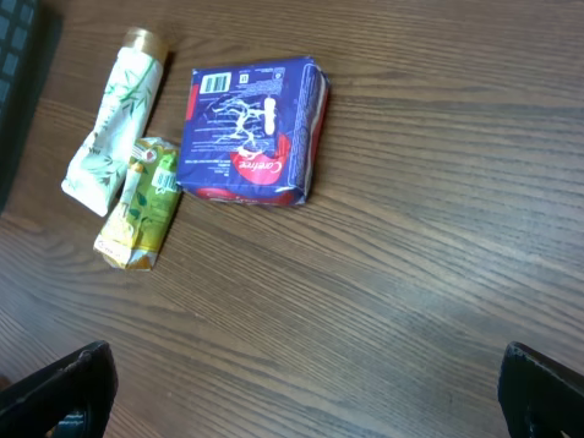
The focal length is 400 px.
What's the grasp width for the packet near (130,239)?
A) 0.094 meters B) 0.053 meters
B
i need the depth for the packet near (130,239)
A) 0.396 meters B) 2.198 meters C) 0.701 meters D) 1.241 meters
A
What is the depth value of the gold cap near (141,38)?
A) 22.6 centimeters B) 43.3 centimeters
B
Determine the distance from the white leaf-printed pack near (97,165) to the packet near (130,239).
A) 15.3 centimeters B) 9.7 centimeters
B
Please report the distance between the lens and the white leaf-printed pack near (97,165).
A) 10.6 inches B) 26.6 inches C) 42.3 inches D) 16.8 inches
D
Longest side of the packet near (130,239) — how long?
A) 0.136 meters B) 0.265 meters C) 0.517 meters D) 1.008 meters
A
